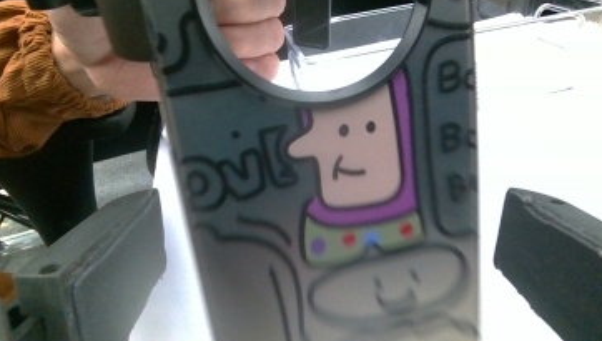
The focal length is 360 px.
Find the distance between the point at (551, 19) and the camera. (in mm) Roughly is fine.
I'd say 285 mm.
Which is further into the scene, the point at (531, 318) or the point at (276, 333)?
The point at (531, 318) is further away.
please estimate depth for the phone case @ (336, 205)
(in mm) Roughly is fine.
91 mm, roughly.
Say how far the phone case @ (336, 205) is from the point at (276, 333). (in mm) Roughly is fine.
They're about 39 mm apart.
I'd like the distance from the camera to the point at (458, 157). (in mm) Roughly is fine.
92 mm or so.
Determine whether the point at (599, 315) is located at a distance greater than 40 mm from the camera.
yes
